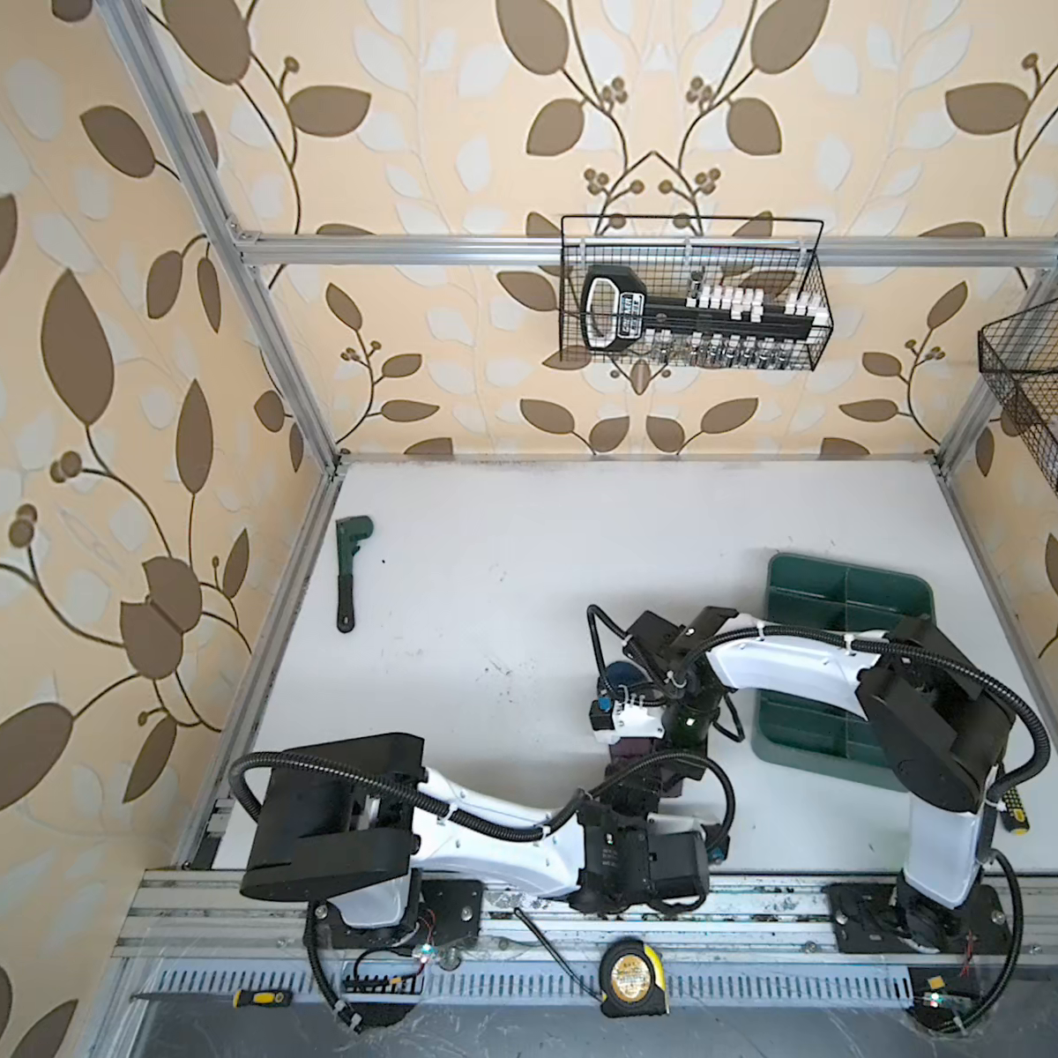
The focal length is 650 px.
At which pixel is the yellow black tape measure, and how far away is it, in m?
(632, 975), 0.687 m
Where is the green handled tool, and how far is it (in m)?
(345, 575), 1.053 m
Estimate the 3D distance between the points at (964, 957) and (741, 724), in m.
0.363
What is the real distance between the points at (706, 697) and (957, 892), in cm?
28.9
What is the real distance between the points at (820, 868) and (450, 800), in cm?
53.6
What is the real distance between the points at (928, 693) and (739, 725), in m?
0.220
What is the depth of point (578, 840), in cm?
55.9
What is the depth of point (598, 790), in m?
0.650
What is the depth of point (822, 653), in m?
0.561
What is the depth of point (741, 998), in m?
0.705
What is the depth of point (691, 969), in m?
0.721
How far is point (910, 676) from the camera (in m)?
0.541
